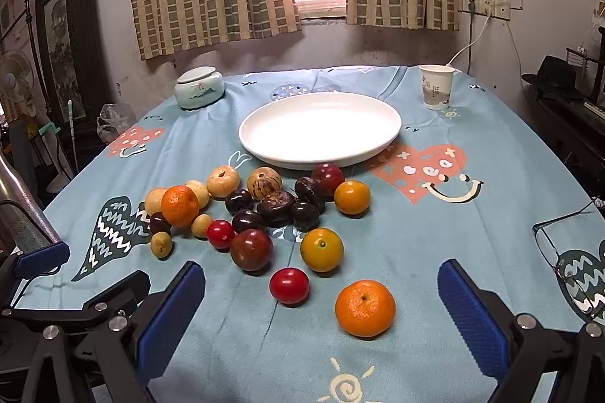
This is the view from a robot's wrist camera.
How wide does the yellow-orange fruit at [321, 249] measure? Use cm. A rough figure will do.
Approximately 4cm.
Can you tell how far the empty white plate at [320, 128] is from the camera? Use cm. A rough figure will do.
I'd estimate 47cm.
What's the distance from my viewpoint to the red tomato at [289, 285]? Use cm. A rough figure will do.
It's about 21cm away.
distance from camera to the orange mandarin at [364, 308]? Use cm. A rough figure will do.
18cm from the camera.
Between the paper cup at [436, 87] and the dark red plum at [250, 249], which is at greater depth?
The paper cup, by depth.
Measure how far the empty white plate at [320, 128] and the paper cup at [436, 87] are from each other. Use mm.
About 243mm, straight-line.
